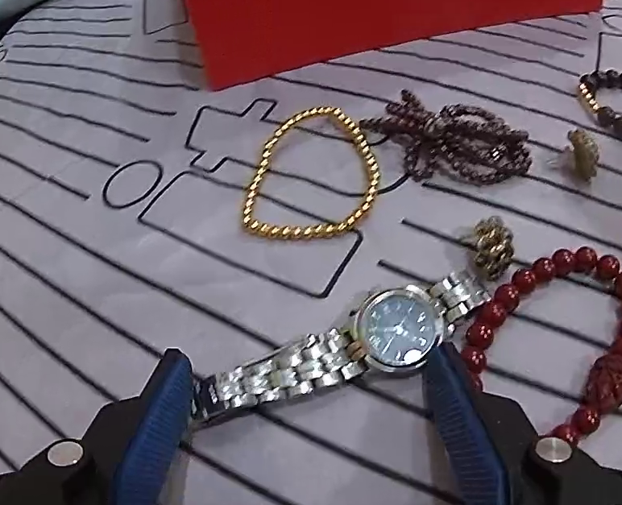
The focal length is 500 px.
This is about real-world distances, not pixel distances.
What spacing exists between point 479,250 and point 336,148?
0.231ft

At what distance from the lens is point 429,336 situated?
12.6 centimetres

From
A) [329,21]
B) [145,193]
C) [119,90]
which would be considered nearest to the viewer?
[145,193]

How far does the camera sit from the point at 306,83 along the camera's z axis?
0.21m

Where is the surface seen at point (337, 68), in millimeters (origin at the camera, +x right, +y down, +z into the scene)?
(12, -84, 215)

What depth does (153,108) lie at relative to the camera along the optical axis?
21.7cm

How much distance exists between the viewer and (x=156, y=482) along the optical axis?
0.289 feet

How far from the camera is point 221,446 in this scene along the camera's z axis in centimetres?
12.3

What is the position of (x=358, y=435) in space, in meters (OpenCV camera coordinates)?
(0.012, 0.047, 0.120)

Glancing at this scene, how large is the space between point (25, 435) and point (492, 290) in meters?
0.15

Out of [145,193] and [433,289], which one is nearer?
[433,289]

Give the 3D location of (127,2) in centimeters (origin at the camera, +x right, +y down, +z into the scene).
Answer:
(-13.4, -18.2, 31.2)

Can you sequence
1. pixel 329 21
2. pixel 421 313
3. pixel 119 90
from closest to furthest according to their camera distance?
pixel 421 313, pixel 329 21, pixel 119 90

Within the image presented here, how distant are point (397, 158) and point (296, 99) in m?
0.06

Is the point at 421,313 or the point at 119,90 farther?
the point at 119,90

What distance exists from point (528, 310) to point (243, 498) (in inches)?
3.69

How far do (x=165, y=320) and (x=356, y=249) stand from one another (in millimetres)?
63

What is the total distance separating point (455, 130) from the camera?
162mm

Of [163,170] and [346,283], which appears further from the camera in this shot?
[163,170]

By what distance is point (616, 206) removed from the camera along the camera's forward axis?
150 mm

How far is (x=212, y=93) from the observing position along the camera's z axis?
217mm

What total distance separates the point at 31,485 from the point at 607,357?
0.14m

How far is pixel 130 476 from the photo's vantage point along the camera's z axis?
77 millimetres
